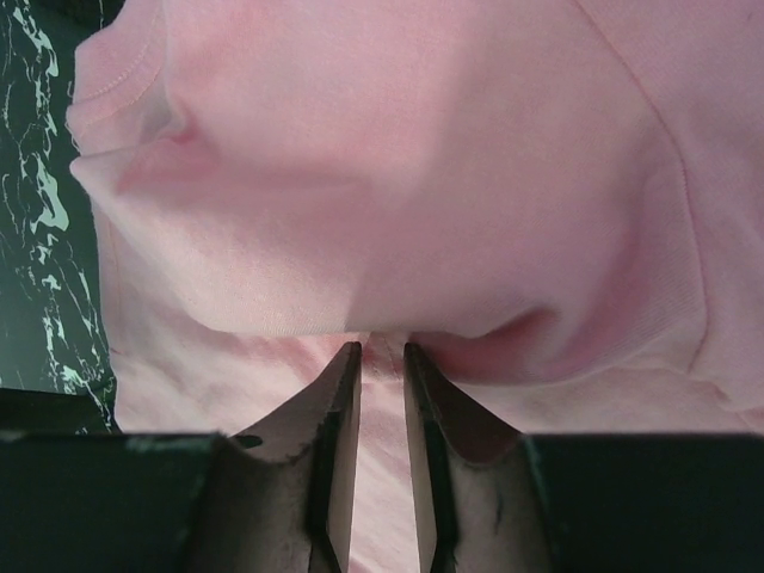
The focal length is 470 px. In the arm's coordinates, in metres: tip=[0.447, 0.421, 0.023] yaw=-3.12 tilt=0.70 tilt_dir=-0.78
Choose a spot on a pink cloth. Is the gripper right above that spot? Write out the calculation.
Pink cloth: at (516, 185)
Spot straight below the gripper: (386, 348)
Gap right in the picture ≈ 0.038 m
Gap up in the picture ≈ 0.056 m
Picture right, in the arm's axes = (cos(yaw), sin(yaw)) = (cos(-3.12), sin(-3.12)) = (-1.000, -0.022)
Picture up, in the arm's axes = (-sin(yaw), cos(yaw)) = (0.022, -1.000)
Move = gap right · picture right + gap up · picture up = 0.038 · (-1.000, -0.022) + 0.056 · (0.022, -1.000) = (-0.037, -0.057) m
New position = tip + move = (0.447, 0.421) + (-0.037, -0.057) = (0.410, 0.364) m
Distance to move = √((-0.037)² + (-0.057)²) = 0.068 m
Lined up (within 0.02 m)? 0.068 ≥ 0.02, so no
